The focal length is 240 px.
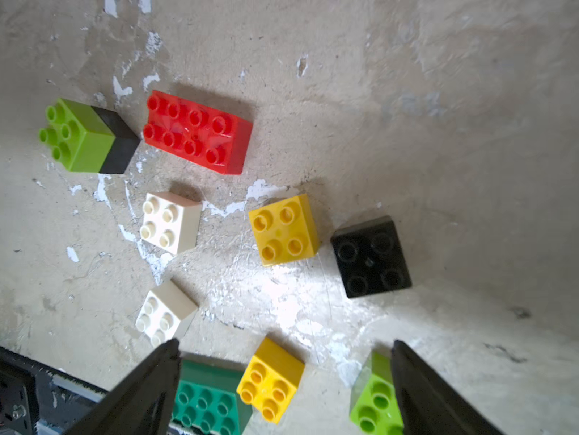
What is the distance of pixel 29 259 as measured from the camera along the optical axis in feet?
0.810

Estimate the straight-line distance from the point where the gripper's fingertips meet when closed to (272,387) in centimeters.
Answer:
7.3

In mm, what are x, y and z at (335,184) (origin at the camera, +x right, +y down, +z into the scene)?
(26, -18, 142)

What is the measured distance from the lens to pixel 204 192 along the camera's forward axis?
170 millimetres

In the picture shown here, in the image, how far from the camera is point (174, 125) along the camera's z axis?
0.490 feet

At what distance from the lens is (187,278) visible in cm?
18.5

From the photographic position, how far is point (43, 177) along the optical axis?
22.2 centimetres

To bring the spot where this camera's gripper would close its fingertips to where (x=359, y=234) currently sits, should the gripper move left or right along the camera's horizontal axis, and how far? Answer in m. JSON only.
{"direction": "right", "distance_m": 0.038}

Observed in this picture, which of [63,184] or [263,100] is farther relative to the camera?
[63,184]

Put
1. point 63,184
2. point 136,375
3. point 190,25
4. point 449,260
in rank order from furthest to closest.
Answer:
point 63,184 → point 190,25 → point 449,260 → point 136,375

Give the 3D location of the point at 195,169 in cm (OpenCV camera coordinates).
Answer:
(-6.7, -3.2, 17.0)

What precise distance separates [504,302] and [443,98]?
9.8 cm

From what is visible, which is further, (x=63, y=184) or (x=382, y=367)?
(x=63, y=184)

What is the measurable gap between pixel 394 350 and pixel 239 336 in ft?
0.385

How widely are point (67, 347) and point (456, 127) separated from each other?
375mm

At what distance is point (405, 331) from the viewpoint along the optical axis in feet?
0.465

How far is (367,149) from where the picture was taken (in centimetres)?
13.5

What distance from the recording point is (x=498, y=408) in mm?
132

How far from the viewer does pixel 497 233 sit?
4.82 inches

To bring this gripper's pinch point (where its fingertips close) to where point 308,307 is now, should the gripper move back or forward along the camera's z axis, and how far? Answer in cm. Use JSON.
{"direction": "forward", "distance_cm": 6.2}

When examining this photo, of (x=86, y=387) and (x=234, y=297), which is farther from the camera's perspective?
(x=86, y=387)

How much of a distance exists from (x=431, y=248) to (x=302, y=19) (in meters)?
0.135

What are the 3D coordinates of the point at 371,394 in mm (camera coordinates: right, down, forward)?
(42, 86, 130)

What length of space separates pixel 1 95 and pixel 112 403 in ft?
1.068

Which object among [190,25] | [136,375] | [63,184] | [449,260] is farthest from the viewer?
[63,184]

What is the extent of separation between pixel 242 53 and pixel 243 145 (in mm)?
52

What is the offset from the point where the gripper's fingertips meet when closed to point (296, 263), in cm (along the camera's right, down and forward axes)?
(0.7, -2.3, 6.1)
